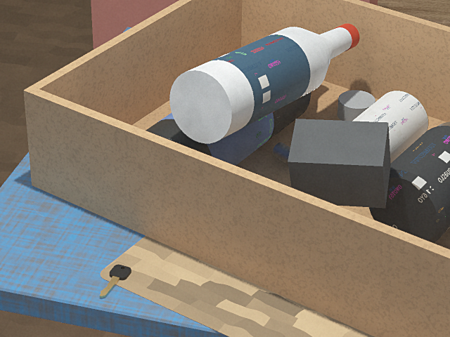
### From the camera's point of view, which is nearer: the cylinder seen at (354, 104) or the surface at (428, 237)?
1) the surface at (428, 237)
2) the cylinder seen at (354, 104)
1)

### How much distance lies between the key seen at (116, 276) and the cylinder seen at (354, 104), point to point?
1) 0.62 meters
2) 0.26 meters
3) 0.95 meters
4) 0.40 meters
4)

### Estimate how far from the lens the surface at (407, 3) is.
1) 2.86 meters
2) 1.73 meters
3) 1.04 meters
1)

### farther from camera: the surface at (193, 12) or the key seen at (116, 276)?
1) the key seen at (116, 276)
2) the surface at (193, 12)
2)

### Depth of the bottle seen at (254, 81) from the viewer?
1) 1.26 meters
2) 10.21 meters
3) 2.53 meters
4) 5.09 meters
1)

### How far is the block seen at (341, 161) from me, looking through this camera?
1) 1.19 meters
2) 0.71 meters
1)

